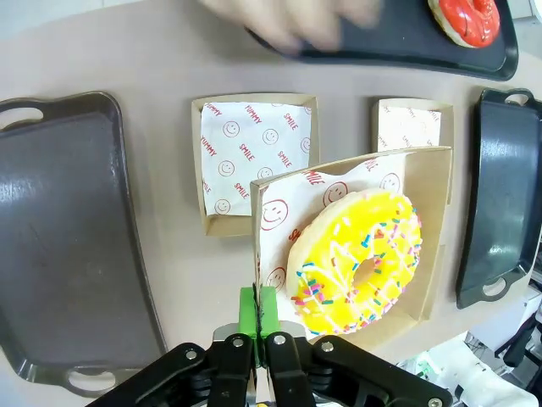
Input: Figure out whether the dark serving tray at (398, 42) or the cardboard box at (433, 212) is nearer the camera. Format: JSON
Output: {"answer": "cardboard box"}
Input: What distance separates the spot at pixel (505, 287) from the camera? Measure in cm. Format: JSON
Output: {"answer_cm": 51}
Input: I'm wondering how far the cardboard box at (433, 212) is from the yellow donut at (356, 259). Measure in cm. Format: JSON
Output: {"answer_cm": 7}
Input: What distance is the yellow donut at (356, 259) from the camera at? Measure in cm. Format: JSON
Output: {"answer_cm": 17}
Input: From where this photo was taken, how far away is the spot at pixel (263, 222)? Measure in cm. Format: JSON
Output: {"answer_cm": 15}
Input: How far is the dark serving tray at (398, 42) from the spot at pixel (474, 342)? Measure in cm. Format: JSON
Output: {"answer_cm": 232}
